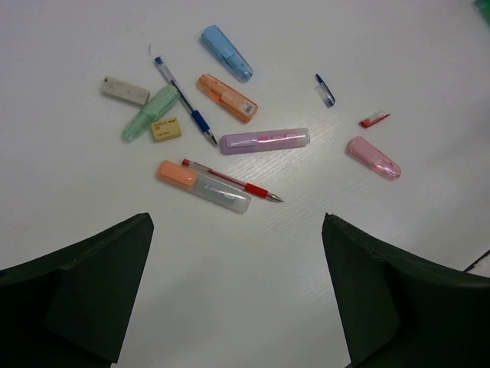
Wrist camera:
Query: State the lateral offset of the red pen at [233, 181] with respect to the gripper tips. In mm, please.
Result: 9 mm to the left
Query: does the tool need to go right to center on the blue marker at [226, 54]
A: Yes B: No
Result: B
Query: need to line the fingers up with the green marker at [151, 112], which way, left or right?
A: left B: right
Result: A
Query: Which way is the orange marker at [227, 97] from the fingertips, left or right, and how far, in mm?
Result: 17 mm to the left
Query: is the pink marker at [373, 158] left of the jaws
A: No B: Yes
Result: A
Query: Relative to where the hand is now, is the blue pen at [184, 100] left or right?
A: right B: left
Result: B
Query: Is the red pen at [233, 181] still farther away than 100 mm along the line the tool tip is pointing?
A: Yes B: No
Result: A
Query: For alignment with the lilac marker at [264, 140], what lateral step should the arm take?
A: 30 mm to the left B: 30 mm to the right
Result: B
